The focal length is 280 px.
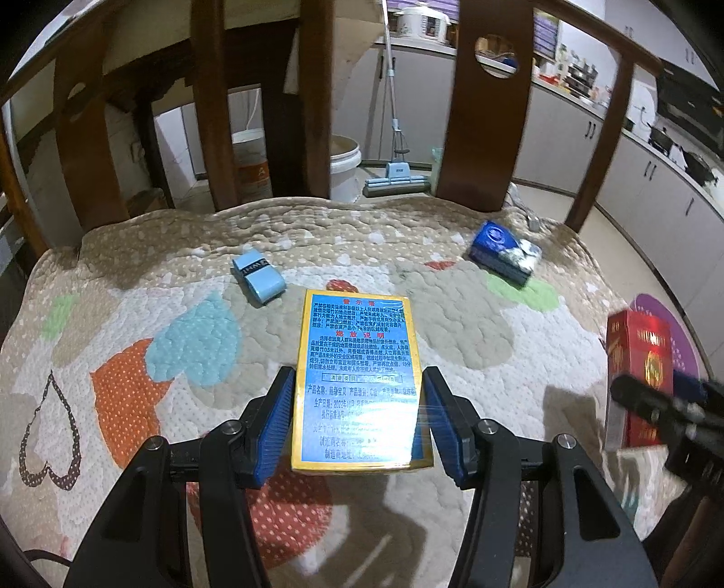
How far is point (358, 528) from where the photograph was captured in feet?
0.373

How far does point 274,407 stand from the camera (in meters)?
0.086

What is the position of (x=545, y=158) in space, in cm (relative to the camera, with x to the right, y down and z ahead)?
(125.7, -96.0, 140.6)

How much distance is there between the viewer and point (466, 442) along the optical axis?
69 mm

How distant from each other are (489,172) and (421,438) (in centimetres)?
29.1

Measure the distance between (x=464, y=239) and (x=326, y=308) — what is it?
9.12 inches

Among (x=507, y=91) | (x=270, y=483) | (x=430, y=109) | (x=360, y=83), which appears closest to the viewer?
(x=270, y=483)

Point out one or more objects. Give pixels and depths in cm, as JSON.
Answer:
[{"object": "slim yellow-edged box", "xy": [358, 376], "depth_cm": 11.1}, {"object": "small pale blue packet", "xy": [259, 276], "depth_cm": 22.4}]

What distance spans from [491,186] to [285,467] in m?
0.336

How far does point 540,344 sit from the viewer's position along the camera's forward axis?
0.203 metres

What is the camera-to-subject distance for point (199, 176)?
52.55 inches

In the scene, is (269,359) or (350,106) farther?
(350,106)

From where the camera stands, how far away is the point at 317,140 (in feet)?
0.768

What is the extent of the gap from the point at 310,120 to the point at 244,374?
223mm

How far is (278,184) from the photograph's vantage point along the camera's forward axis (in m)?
0.294

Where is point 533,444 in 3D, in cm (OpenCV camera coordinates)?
(5.5, 4.6, 6.7)

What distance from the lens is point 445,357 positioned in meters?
0.195

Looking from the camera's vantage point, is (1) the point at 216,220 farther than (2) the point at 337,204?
No
